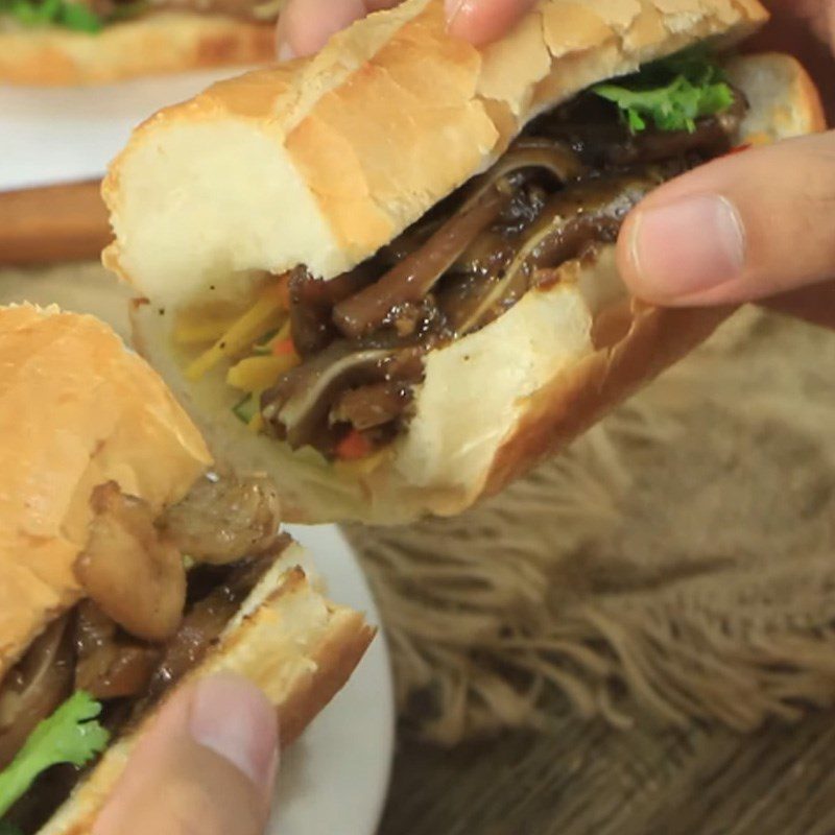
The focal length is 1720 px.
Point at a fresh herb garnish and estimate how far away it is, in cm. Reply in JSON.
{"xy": [670, 93], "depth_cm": 28.1}
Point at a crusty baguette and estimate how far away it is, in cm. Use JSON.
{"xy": [516, 373], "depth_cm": 26.0}
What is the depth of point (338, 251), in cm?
25.3
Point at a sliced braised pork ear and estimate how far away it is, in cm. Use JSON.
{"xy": [419, 268], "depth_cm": 26.7}
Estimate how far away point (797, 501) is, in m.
0.344
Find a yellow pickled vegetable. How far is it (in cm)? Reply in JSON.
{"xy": [241, 333], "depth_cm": 28.0}
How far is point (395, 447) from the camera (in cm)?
27.4
